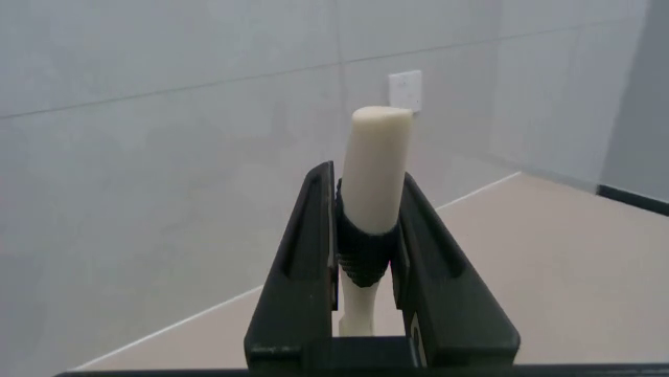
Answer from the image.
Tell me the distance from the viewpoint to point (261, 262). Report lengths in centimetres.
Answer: 63.0
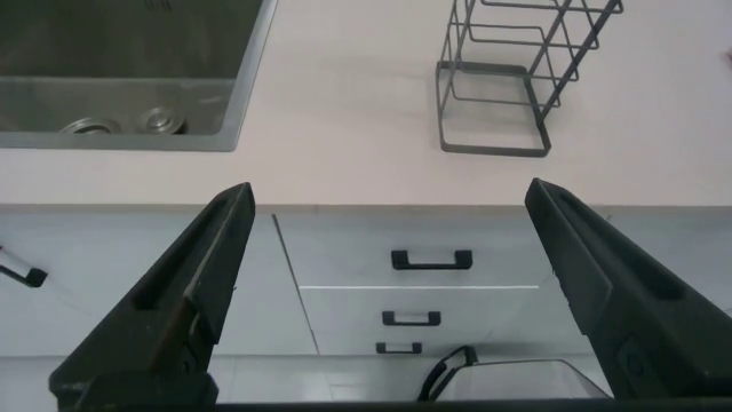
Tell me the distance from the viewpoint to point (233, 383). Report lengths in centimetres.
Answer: 94.5
